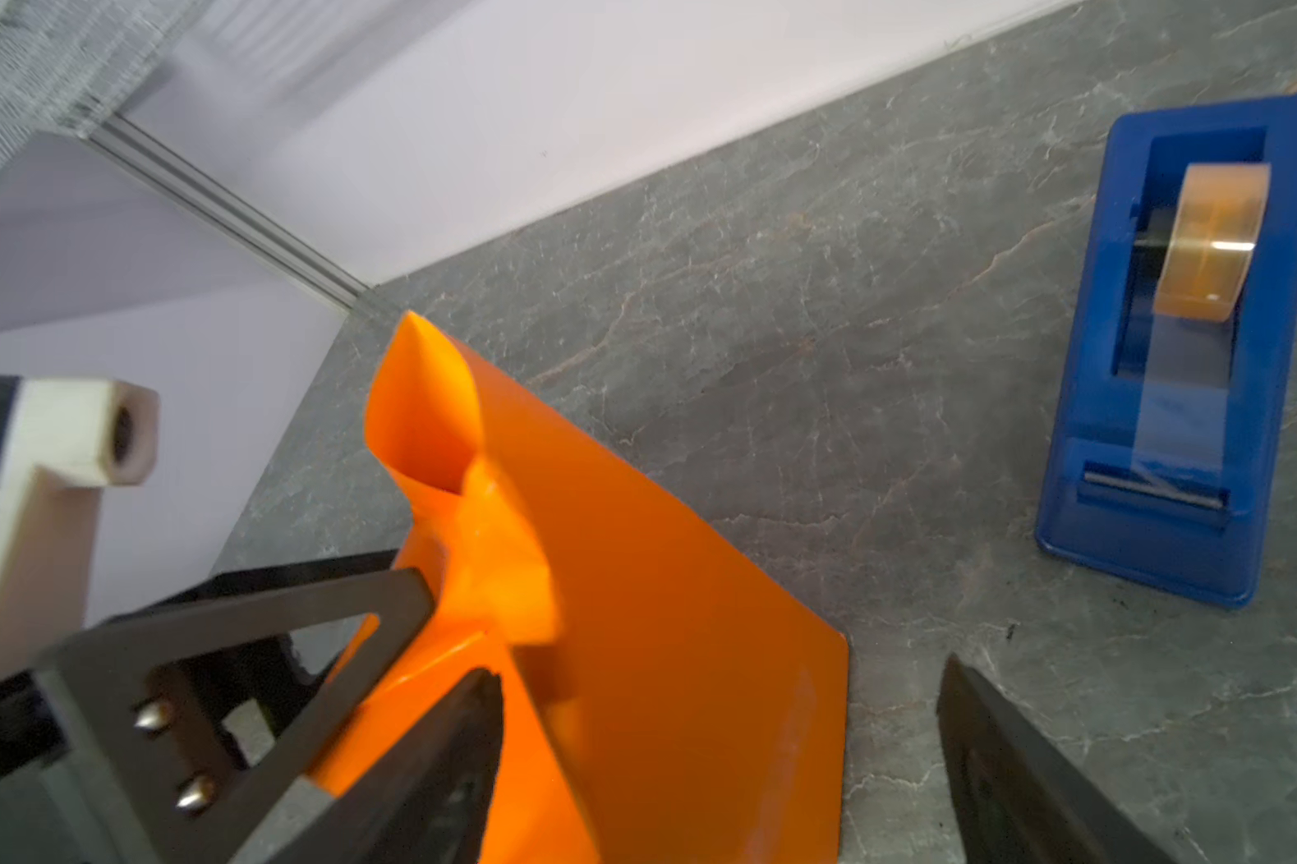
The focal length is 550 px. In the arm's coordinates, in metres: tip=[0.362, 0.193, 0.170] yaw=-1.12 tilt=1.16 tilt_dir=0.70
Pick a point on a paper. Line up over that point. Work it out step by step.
Paper: at (672, 677)
Going straight down, the gripper lands at: (925, 757)
Offset right in the image ≈ -0.026 m
Offset up in the image ≈ 0.009 m
Image right, in the arm's axes = (cos(yaw), sin(yaw)) = (cos(-1.12), sin(-1.12)) = (0.436, -0.900)
Image up, in the arm's axes = (-sin(yaw), cos(yaw)) = (0.900, 0.436)
Move = offset right · image right + offset up · image up = -0.026 · (0.436, -0.900) + 0.009 · (0.900, 0.436) = (-0.003, 0.027) m
Target = tip + move = (0.362, 0.193) + (-0.003, 0.027) = (0.359, 0.220) m
Distance to move = √((-0.003)² + 0.027²) = 0.027 m
Lined up before the move (within 0.02 m)? 0.027 ≥ 0.02, so no
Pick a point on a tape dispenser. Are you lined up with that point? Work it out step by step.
Tape dispenser: at (1278, 335)
Going straight down, the gripper lands at: (925, 757)
Offset right in the image ≈ 0.136 m
Offset up in the image ≈ 0.090 m
Image right, in the arm's axes = (cos(yaw), sin(yaw)) = (cos(-1.12), sin(-1.12)) = (0.436, -0.900)
Image up, in the arm's axes = (-sin(yaw), cos(yaw)) = (0.900, 0.436)
Move = offset right · image right + offset up · image up = 0.136 · (0.436, -0.900) + 0.090 · (0.900, 0.436) = (0.140, -0.083) m
Target = tip + move = (0.362, 0.193) + (0.140, -0.083) = (0.502, 0.110) m
Distance to move = √(0.140² + (-0.083)²) = 0.163 m
Lined up (within 0.02 m)? 0.163 ≥ 0.02, so no
